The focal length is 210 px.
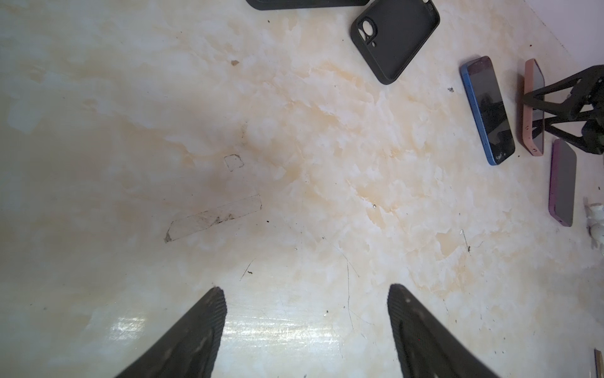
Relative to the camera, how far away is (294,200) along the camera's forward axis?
0.599 ft

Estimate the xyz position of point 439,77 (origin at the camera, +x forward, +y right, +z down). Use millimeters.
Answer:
(283, 180, -129)

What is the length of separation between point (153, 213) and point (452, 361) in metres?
0.167

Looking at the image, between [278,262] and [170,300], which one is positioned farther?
[278,262]

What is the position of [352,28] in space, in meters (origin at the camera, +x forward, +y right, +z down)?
(0.222, 0.049, -0.149)

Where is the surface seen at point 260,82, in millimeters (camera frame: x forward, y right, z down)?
(181, -39, -78)

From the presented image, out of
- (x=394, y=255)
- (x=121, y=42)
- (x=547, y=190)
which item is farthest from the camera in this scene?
(x=547, y=190)

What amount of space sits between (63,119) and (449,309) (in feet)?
1.243

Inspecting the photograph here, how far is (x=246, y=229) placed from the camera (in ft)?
0.539

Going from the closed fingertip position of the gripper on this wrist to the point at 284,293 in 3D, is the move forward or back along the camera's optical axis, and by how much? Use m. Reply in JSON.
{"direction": "forward", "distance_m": 0.077}

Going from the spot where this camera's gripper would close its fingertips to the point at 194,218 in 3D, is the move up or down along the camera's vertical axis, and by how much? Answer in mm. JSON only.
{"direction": "up", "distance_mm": 26}

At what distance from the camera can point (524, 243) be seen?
1.070 feet

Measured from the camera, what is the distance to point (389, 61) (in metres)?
0.242

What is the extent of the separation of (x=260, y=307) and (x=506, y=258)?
35.4cm

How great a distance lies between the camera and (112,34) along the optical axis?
14.2 cm

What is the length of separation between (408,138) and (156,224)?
0.837 ft

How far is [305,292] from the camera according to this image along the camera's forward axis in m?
0.178

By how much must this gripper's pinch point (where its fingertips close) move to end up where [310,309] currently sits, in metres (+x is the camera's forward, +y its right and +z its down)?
(0.085, 0.005, 0.051)

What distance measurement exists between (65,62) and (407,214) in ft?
0.986

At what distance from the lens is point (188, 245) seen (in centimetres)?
14.8

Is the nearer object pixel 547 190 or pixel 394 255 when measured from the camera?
pixel 394 255

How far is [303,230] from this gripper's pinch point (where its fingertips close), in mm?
90

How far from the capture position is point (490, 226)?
0.295m

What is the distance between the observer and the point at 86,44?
0.136 meters

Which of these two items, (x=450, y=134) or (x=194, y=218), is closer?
(x=194, y=218)

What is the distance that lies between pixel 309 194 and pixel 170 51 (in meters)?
0.148

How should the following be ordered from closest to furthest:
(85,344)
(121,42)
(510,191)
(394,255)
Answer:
(85,344) < (121,42) < (394,255) < (510,191)
